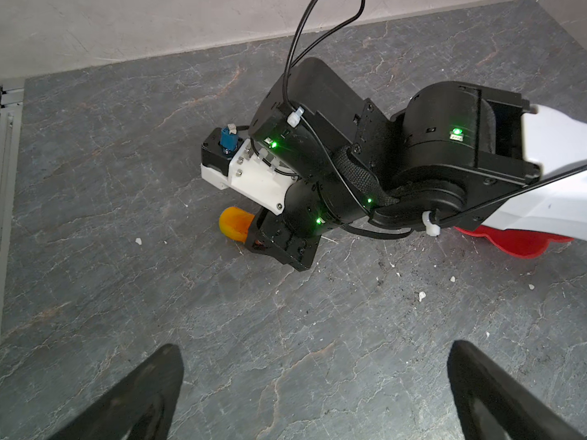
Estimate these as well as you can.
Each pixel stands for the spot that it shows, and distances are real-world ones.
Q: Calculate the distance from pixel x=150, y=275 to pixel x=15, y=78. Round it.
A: 42 centimeters
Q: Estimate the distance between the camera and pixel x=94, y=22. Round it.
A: 46 centimeters
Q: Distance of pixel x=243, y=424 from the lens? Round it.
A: 31 centimeters
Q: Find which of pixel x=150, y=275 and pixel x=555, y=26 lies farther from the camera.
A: Pixel x=555, y=26
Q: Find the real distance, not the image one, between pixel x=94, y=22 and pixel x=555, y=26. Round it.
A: 95 centimeters
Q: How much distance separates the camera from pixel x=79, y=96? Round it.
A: 48 centimeters
